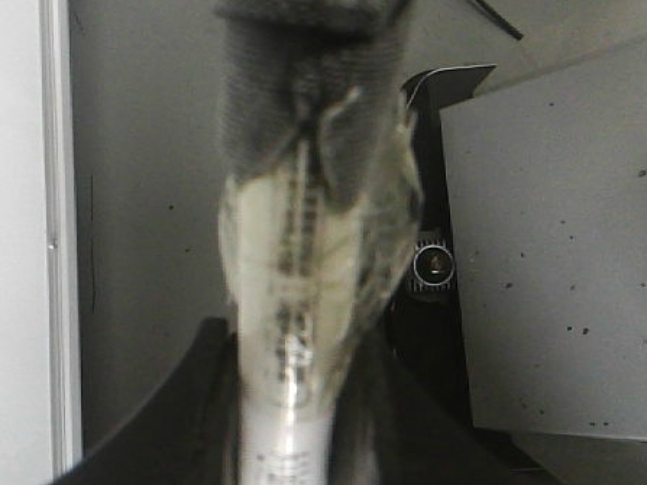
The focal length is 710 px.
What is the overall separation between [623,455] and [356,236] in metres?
0.63

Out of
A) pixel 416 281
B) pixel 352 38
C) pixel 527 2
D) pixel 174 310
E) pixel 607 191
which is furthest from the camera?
pixel 527 2

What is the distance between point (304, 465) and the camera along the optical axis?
0.11 metres

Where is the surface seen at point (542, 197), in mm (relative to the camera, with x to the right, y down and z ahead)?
(204, -42, 674)

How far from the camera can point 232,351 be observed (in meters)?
0.11

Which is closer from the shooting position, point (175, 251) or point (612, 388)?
point (612, 388)

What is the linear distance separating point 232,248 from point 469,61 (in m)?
1.02

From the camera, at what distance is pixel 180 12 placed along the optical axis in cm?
102.6

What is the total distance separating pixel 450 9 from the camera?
3.468ft

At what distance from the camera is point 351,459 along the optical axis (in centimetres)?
9.7

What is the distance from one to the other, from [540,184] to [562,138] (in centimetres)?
5.1

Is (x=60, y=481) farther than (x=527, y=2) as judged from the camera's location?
No

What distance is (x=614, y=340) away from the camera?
1.948ft

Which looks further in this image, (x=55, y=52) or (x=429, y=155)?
(x=429, y=155)

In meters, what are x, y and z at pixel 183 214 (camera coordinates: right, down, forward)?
(-0.198, -0.039, 0.993)

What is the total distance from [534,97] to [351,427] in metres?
0.64

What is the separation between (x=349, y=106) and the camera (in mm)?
74

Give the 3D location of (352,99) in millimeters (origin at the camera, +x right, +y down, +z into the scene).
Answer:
(3, -15, 74)

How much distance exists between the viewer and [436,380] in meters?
0.89

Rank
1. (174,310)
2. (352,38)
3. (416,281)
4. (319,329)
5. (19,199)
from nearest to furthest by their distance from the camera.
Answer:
(352,38), (319,329), (19,199), (416,281), (174,310)

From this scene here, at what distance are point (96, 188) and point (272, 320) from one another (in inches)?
37.71

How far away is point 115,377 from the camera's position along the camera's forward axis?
969mm
